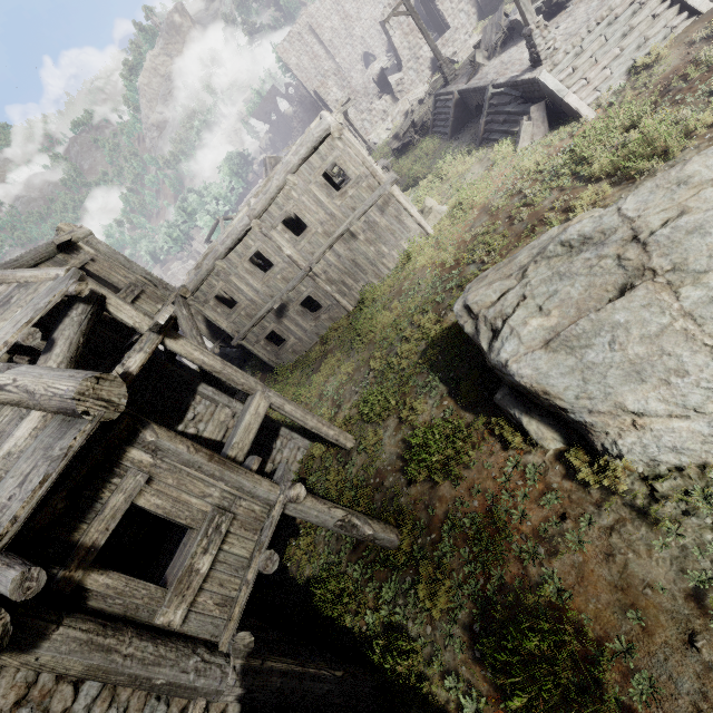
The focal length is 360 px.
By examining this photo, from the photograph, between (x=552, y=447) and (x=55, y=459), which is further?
(x=552, y=447)

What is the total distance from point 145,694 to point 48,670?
1059mm

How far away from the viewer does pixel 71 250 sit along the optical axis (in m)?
8.93

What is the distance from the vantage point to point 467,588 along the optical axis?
591 centimetres

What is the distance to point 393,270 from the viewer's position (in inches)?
593

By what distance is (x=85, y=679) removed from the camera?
3.72 metres

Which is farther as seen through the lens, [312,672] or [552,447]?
[552,447]

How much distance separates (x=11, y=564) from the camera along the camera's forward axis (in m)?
3.08

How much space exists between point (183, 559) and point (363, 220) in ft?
40.8

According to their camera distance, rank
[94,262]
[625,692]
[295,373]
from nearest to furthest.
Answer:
[625,692]
[94,262]
[295,373]

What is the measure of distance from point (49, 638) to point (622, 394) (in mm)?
7351

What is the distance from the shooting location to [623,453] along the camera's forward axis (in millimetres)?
5219

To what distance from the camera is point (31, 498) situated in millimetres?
3441

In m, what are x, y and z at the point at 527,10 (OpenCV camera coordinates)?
(5.63, -11.39, 11.73)

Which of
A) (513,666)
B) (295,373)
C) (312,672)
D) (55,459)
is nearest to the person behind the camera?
(55,459)

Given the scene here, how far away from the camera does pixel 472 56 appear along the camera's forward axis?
62.7 feet

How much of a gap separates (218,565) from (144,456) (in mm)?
1833

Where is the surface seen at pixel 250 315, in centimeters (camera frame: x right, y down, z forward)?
(-471, -180, 1577)

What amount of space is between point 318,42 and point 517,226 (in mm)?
51692

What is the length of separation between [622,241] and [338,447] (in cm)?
831

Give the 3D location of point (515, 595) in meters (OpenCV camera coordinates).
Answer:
(2.40, 3.61, 5.38)

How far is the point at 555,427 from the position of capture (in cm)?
613

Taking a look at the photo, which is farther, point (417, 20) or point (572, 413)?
point (417, 20)
